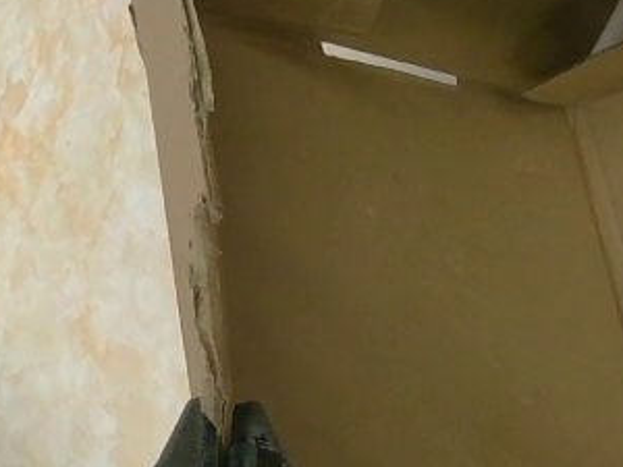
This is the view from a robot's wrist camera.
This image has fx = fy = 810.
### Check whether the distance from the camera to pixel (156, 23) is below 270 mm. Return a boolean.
true

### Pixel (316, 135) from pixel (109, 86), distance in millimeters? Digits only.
273

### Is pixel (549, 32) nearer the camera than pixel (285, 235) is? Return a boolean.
false

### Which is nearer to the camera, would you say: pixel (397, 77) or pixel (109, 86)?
pixel (397, 77)

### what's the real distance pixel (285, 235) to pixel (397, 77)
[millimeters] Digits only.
70

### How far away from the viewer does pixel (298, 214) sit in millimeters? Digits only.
209

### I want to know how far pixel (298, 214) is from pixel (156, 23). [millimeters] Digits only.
64

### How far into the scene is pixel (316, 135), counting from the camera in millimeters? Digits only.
222

